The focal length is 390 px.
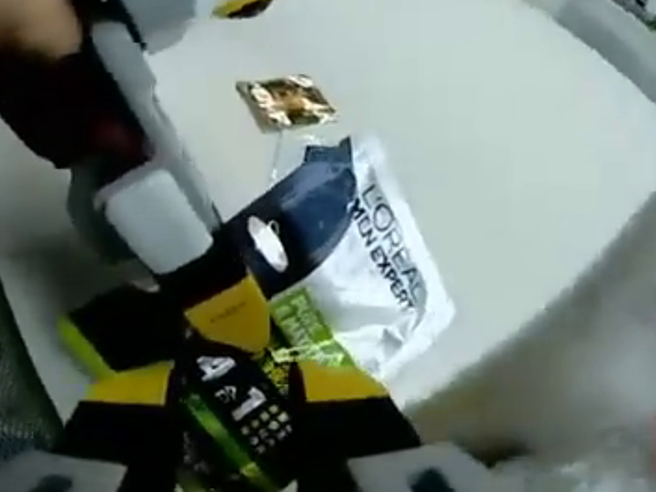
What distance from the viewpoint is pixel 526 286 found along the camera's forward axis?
0.24 m

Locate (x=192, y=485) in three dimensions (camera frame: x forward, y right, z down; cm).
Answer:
(12.8, -4.6, 9.8)

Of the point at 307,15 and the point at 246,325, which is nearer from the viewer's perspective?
the point at 246,325

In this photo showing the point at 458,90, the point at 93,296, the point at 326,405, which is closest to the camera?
the point at 326,405

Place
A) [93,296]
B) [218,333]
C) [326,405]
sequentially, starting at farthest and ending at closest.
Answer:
[93,296] → [218,333] → [326,405]

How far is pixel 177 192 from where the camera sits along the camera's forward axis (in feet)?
0.30

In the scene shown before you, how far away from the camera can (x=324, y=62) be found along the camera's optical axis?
1.082 feet

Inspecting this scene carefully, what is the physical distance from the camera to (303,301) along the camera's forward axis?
0.537ft

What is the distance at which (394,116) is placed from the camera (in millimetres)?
304

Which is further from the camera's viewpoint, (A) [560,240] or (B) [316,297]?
(A) [560,240]

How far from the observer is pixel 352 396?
0.09m

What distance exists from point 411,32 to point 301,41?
6.53 inches

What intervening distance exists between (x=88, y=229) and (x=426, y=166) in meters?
0.23

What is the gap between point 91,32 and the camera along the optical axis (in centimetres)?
6.8

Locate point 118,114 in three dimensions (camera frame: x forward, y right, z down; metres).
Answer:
(0.079, -0.049, -0.031)

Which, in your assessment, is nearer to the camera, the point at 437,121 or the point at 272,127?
the point at 272,127

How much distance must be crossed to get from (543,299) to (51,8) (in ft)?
0.94

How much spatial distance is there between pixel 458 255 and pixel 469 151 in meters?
0.11

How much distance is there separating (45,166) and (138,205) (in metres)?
0.17

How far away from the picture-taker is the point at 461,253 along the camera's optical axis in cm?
23.8

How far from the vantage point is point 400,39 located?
40.0 cm

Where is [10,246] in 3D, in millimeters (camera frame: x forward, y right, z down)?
(160, -169, 6)

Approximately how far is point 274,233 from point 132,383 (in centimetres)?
8.1
